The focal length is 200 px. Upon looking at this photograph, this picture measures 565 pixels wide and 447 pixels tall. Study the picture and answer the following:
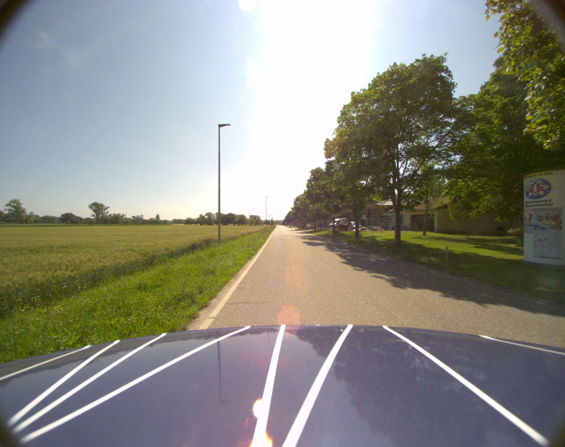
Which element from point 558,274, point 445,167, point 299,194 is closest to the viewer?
point 558,274

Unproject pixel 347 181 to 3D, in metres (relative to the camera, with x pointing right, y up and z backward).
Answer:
(3.51, 2.40, -10.87)

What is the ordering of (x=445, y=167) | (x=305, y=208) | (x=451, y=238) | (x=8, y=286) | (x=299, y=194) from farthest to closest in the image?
(x=299, y=194) → (x=305, y=208) → (x=451, y=238) → (x=445, y=167) → (x=8, y=286)

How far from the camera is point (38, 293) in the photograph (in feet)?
12.3

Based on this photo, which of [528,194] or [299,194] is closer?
[528,194]

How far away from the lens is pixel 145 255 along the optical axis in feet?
26.3

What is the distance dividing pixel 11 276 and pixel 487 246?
22149 millimetres

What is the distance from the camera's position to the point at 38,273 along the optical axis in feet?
15.9

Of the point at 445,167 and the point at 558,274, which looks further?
the point at 445,167

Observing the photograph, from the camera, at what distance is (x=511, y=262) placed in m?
8.36

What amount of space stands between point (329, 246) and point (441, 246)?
24.6 feet

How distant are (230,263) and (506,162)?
17.2 metres

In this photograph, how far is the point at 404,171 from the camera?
457 inches

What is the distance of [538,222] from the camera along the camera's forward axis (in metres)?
6.67

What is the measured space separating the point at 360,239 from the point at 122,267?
58.6 feet

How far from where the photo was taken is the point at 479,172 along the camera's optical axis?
9524mm

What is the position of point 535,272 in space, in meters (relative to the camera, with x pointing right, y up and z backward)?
(8.40, -1.56, -6.62)

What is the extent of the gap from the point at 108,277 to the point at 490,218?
3921 centimetres

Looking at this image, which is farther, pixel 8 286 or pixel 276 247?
pixel 276 247

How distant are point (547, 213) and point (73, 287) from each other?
13.6 m

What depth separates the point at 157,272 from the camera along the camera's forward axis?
21.5ft

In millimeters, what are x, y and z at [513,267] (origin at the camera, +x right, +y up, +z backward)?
(8500, -1545, -7355)

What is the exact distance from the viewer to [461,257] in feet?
31.6
